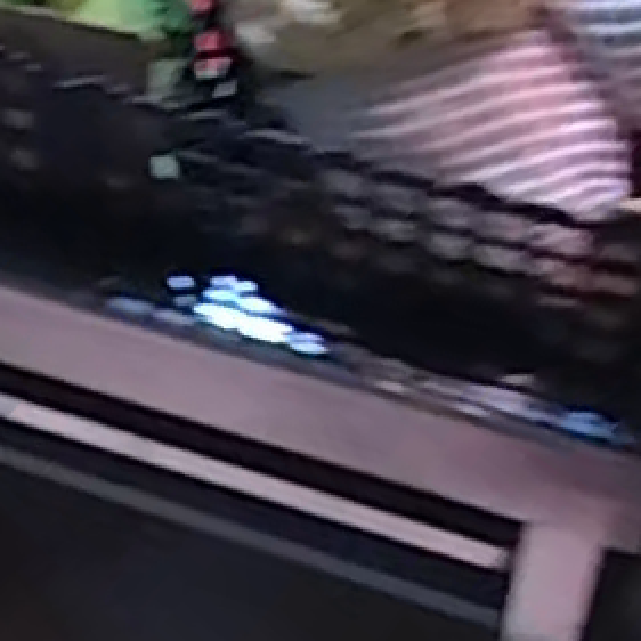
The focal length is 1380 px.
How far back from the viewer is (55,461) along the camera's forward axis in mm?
1117

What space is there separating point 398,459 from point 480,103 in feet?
0.843

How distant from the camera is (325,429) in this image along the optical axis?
0.924 meters

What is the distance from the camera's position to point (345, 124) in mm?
801

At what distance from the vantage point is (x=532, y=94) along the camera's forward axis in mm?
798

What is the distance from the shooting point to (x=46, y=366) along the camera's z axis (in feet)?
3.276

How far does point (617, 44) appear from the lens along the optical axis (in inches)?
31.60

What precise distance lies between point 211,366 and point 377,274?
130 millimetres

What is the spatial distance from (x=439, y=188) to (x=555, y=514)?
24.7cm

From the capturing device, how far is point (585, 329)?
0.841 m

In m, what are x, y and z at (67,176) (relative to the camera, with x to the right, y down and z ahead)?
(-0.170, -0.096, 0.912)

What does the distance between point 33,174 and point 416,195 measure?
0.925 ft

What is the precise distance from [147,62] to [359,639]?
0.809 m

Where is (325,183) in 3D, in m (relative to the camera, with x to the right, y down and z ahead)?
(0.003, -0.081, 0.814)

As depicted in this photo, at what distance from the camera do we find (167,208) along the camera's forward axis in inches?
35.12

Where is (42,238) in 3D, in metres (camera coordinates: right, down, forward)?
(-0.198, -0.058, 0.969)

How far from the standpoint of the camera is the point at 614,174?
820 millimetres
